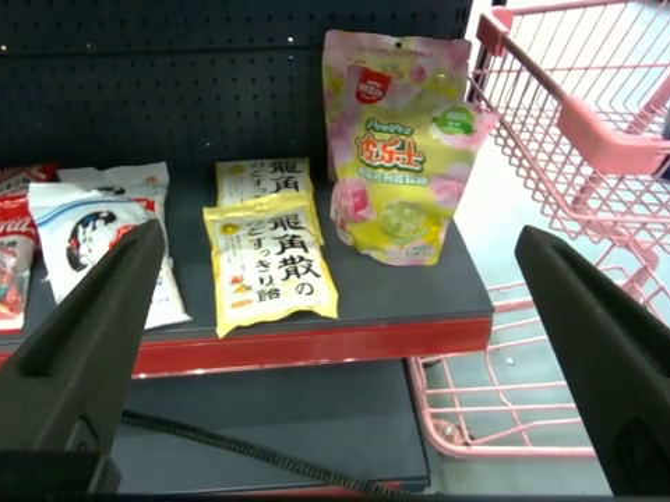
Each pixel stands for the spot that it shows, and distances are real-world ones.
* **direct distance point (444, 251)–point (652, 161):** 9 inches.
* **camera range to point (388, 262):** 21 inches.
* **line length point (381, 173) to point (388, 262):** 4 inches.
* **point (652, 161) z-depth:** 14 inches.
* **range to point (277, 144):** 24 inches.
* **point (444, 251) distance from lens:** 21 inches.
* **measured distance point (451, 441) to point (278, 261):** 19 inches.
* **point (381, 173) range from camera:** 18 inches.
